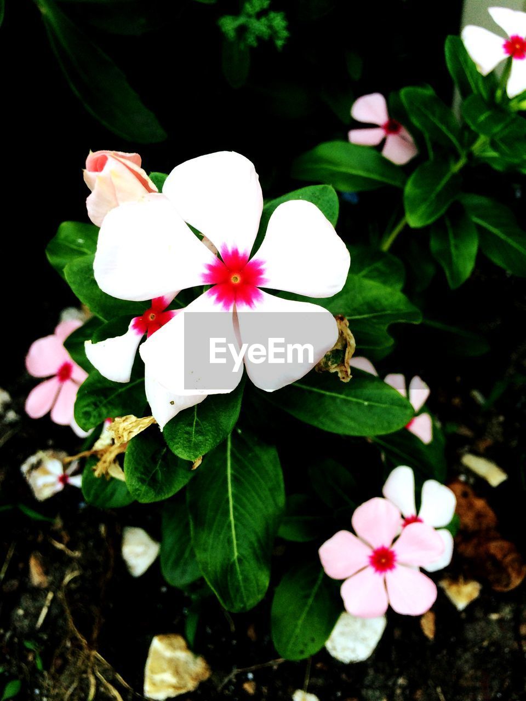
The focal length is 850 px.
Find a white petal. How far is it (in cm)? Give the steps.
Pixel: (148, 251)
Endpoints: (97, 251), (212, 255)
Span in the image = sqrt((212 - 97)^2 + (255 - 251)^2) = 115 px
Real span: about 2.3 cm
Depth = focal length * real span / span in the image = 850 * 2.3 / 115 = 17.0 cm
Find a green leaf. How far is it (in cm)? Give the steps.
Pixel: (237, 518)
Endpoints: (233, 610), (240, 435)
Span in the image = sqrt((240 - 233)^2 + (610 - 435)^2) = 175 px
Real span: about 4.6 cm
Depth = focal length * real span / span in the image = 850 * 4.6 / 175 = 22.3 cm
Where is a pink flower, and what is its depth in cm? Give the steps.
Pixel: (382, 561)
Endpoints: (353, 513), (426, 610)
Span in the image = sqrt((426 - 353)^2 + (610 - 513)^2) = 121 px
Real span: about 3.4 cm
Depth = focal length * real span / span in the image = 850 * 3.4 / 121 = 23.9 cm
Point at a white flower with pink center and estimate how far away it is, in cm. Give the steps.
Pixel: (233, 277)
Endpoints: (102, 225), (336, 324)
Span in the image = sqrt((336 - 102)^2 + (324 - 225)^2) = 254 px
Real span: about 5.1 cm
Depth = focal length * real span / span in the image = 850 * 5.1 / 254 = 17.1 cm
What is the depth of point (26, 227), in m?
0.332
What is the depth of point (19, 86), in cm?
28.7
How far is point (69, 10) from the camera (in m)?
0.259
